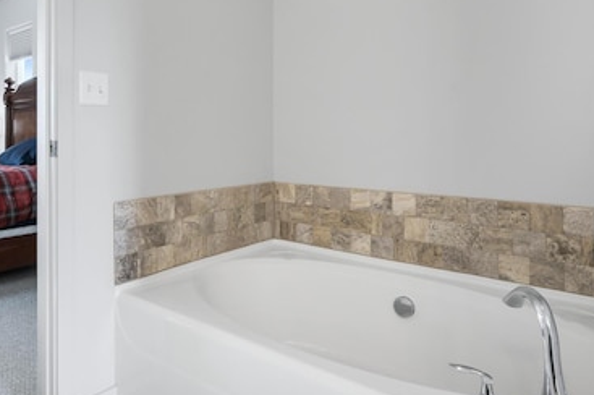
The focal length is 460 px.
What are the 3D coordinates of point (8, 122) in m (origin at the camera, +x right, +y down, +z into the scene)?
(-3.13, -0.80, 4.46)

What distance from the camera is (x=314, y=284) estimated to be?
6.95 feet

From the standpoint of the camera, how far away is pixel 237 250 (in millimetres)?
2260

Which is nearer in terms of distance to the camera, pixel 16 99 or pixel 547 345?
pixel 547 345

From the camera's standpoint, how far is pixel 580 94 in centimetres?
174

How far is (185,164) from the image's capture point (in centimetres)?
194

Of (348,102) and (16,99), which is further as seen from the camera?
(16,99)

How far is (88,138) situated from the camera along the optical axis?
153 cm

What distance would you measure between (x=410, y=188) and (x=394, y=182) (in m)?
0.07

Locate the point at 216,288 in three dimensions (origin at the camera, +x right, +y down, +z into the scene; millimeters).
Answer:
(-352, 379, 1958)

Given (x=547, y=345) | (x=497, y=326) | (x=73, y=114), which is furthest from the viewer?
(x=497, y=326)

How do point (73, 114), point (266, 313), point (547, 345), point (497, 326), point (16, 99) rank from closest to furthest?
point (547, 345), point (73, 114), point (497, 326), point (266, 313), point (16, 99)

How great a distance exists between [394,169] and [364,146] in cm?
16

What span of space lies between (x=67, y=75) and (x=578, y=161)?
1789 millimetres

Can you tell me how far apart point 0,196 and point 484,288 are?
112 inches

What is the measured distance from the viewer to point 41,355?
1546mm

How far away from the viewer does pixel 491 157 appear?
6.27 feet

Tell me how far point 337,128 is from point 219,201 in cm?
66

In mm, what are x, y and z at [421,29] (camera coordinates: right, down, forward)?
(504, -703, 1954)

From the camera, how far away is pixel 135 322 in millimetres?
1639

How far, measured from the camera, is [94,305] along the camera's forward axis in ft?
5.33

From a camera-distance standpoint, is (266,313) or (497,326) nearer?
(497,326)

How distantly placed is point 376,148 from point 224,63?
0.79 m
